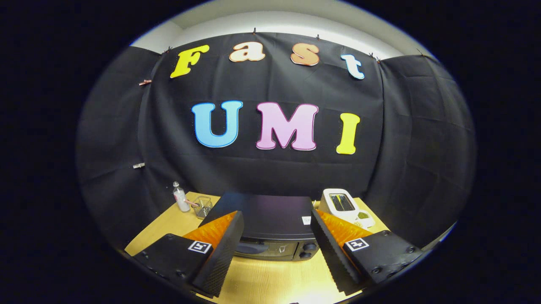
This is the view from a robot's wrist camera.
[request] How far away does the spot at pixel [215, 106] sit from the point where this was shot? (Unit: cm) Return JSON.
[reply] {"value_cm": 72.2}
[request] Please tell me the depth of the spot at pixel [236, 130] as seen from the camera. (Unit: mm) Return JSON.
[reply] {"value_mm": 775}
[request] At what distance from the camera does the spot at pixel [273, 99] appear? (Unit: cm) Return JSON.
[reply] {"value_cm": 74.6}
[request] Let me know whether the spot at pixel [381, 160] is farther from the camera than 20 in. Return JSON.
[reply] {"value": true}
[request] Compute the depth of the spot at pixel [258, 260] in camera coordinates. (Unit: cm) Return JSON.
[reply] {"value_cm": 35.3}
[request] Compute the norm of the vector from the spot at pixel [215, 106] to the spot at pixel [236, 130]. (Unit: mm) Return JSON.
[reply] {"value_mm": 223}
